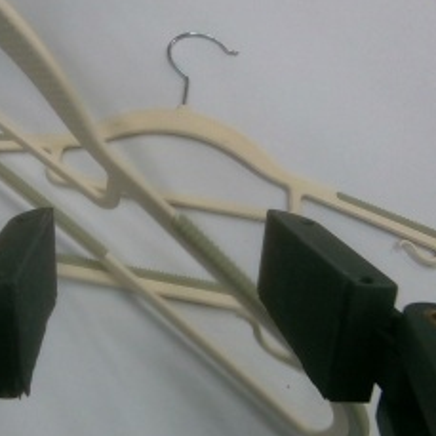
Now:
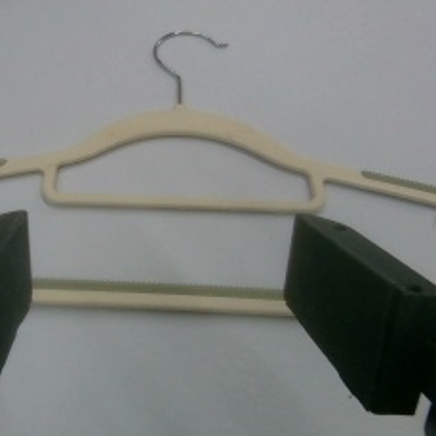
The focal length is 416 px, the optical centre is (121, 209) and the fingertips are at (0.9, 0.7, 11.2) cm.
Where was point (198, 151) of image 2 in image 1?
[194, 152]
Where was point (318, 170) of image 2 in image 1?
[299, 185]
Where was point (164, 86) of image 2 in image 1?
[172, 85]
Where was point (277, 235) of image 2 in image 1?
[251, 239]
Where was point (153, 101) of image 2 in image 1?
[159, 99]
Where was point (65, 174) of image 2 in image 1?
[70, 156]
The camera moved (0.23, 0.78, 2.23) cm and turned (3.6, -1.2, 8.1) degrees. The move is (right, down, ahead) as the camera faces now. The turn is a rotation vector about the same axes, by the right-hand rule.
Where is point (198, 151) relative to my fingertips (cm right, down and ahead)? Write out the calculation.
In image 1: (194, 152)
Lens distortion: small
Without the rotation = (194, 152) rotated by (-3.6, 1.2, -8.1) degrees = (196, 168)
Shift in y = 168 − 151 = 17 px
Pixels from centre = 168 − 209 = -41 px
Depth = (focal length × move down − pixels from centre × move ahead) ÷ shift = (416 × 0.78 − (-41) × 2.23) ÷ 17 = (324.48 − (-91.43)) ÷ 17 = 415.91 ÷ 17 = 24.5 cm
Right of the camera = (x − centre x) × depth ÷ focal length = (198 − 121) × 24.5 ÷ 416 = 4.5 cm
Down from the camera = (y − centre y) × depth ÷ focal length = (151 − 209) × 24.5 ÷ 416 = -3.4 cm
Offset = (right, down, depth) − fingertips = (4.5, -3.4, 24.5) − (0.9, 0.7, 11.2) = (3.6, -4.1, 13.3) cm
Between the fingers? no
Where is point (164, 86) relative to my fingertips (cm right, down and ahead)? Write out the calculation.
In image 1: (172, 85)
Lens distortion: small
Without the rotation = (172, 85) rotated by (-3.6, 1.2, -8.1) degrees = (164, 106)
Shift in y = 106 − 86 = 20 px
Pixels from centre = 106 − 209 = -103 px
Depth = (focal length × move down − pixels from centre × move ahead) ÷ shift = (416 × 0.78 − (-103) × 2.23) ÷ 20 = (324.48 − (-229.69)) ÷ 20 = 554.17 ÷ 20 = 27.7 cm
Right of the camera = (x − centre x) × depth ÷ focal length = (164 − 121) × 27.7 ÷ 416 = 2.9 cm
Down from the camera = (y − centre y) × depth ÷ focal length = (86 − 209) × 27.7 ÷ 416 = -8.2 cm
Offset = (right, down, depth) − fingertips = (2.9, -8.2, 27.7) − (0.9, 0.7, 11.2) = (2.0, -8.9, 16.5) cm
Between the fingers? no
